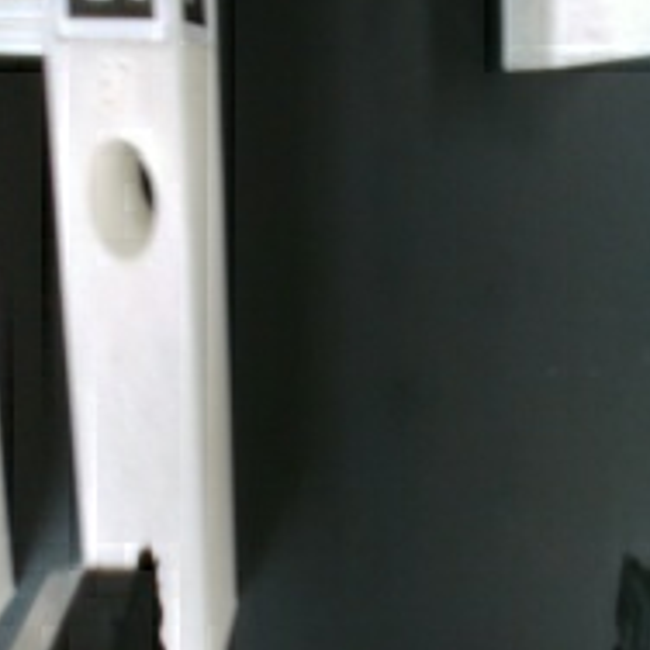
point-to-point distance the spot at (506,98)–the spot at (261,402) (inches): 3.4
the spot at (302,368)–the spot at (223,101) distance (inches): 1.9
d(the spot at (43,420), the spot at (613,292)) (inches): 6.7
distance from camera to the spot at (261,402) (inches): 6.5
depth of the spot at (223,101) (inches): 6.1
